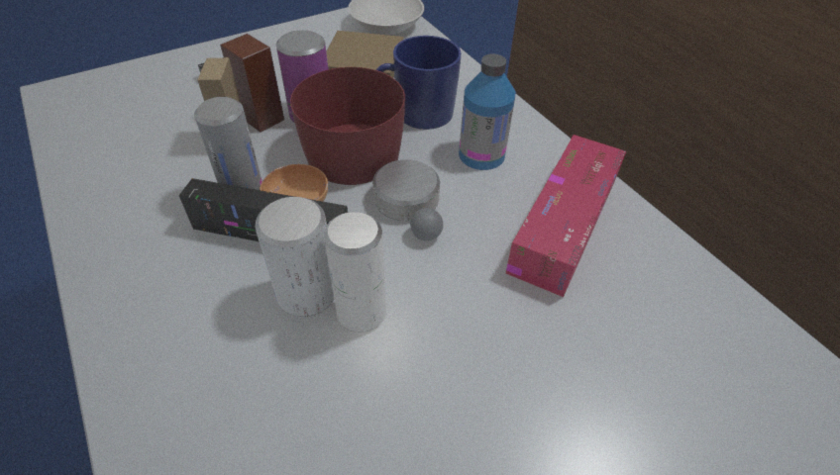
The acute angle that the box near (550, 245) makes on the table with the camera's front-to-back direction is 27 deg.
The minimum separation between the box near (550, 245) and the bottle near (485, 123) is 7.8cm.
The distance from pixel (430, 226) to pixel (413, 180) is 7.9cm.
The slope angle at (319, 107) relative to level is 84 deg.
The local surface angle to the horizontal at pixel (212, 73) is 0 deg.
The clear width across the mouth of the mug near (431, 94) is 8.8cm.
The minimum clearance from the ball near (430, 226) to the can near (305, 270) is 10.8cm.
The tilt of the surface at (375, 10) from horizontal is 39 deg.
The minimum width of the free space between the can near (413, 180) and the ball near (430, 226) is 0.6cm.
